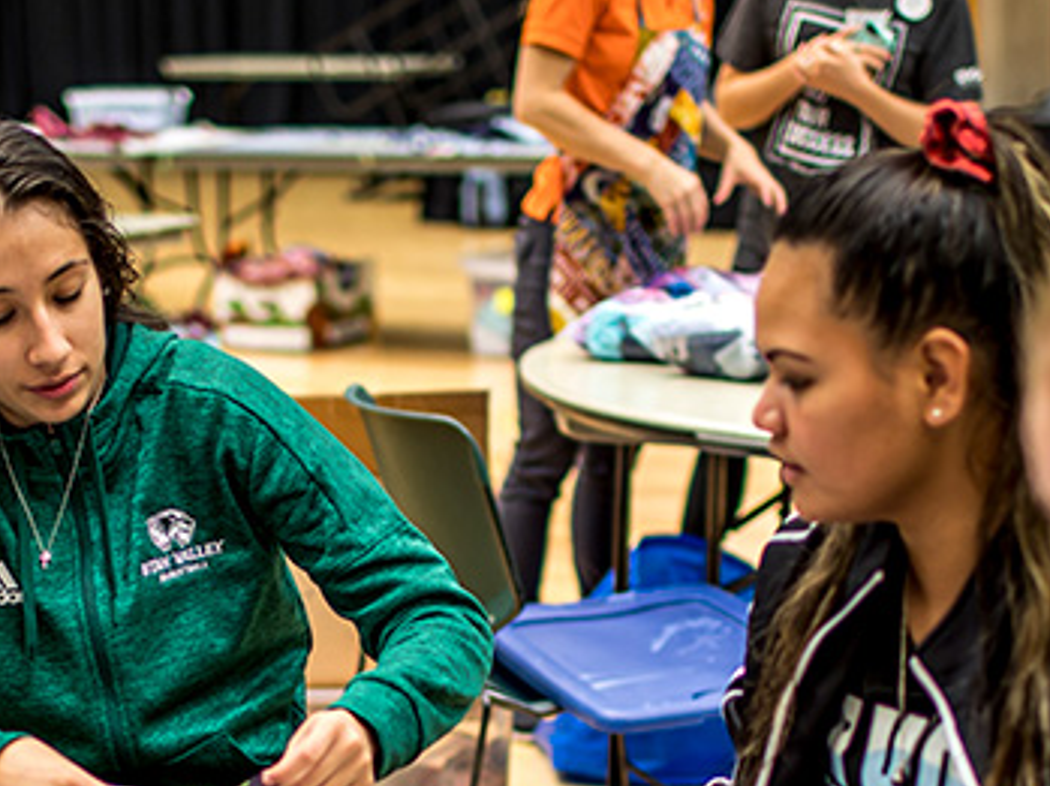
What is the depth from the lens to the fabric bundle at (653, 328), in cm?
325.2
